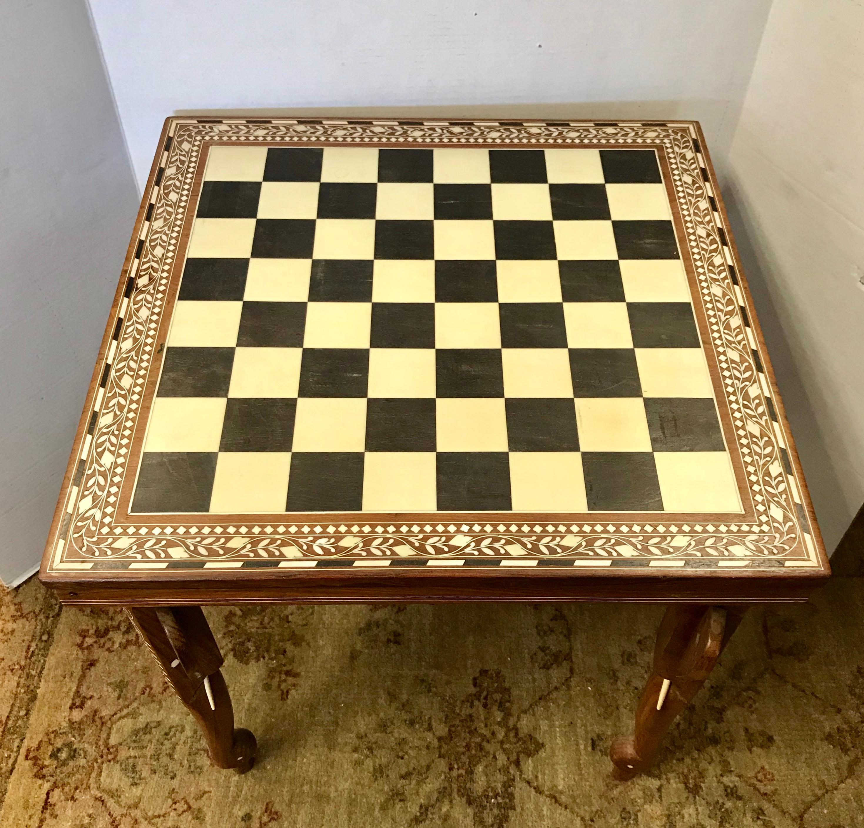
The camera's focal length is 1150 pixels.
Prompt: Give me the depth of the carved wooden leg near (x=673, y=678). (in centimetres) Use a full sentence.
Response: The carved wooden leg near (x=673, y=678) is at a depth of 92.9 cm.

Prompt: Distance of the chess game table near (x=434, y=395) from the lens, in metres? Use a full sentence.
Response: Looking through the camera, the chess game table near (x=434, y=395) is about 0.902 m away.

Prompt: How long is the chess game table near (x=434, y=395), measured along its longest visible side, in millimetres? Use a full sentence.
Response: The physical length of the chess game table near (x=434, y=395) comes to roughly 545 mm.

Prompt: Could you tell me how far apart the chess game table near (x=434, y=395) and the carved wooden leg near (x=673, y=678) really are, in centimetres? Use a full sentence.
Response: The distance of the chess game table near (x=434, y=395) from the carved wooden leg near (x=673, y=678) is about 30.1 cm.

